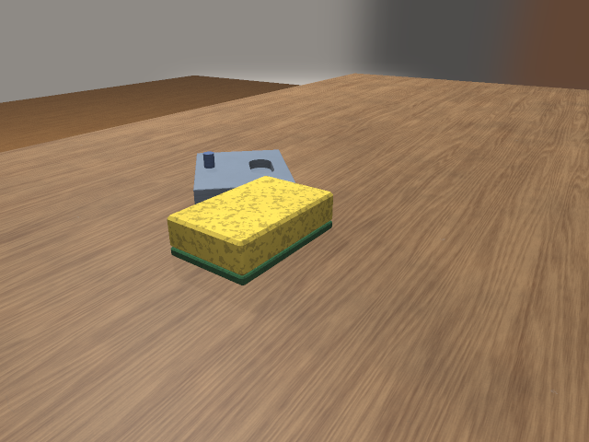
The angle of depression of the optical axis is 25°.
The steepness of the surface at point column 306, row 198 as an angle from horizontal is 0°.
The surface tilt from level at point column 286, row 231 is 90°.
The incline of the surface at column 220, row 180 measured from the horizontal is 0°.
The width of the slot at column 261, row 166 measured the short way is 2 cm.
